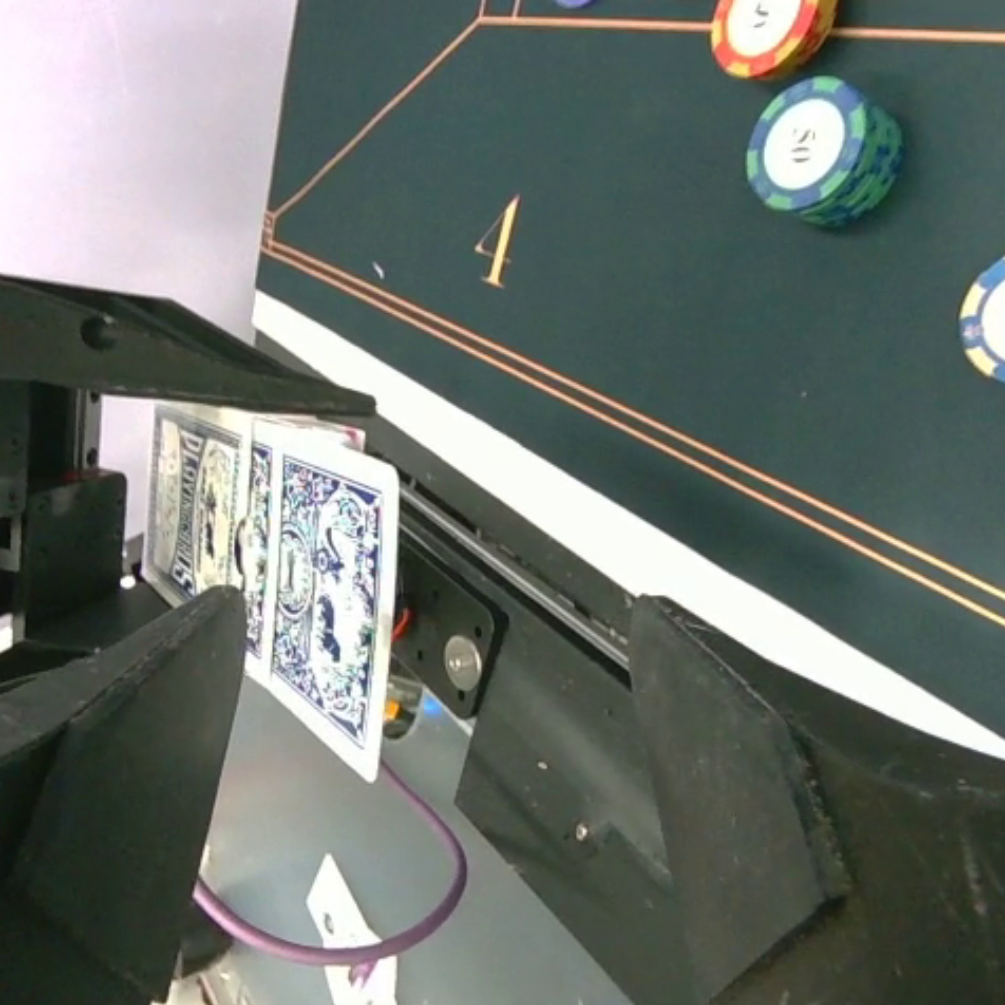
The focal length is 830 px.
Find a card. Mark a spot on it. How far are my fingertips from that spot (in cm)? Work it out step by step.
Where the fingertips would meet: at (437, 608), depth ≈ 14.9 cm
Card: at (334, 497), depth ≈ 17.0 cm
Ahead = object depth − fingertip depth = 17.0 − 14.9 = 2.1 cm
Right of the fingertips ≈ -2.1 cm
Down from the fingertips ≈ -2.0 cm
Distance = √(ahead² + right² + down²) = √(2.1² + (-2.1)² + (-2.0)²) = 3.6 cm
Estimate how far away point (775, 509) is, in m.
0.31
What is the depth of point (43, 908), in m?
0.08
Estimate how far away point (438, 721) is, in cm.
48.6
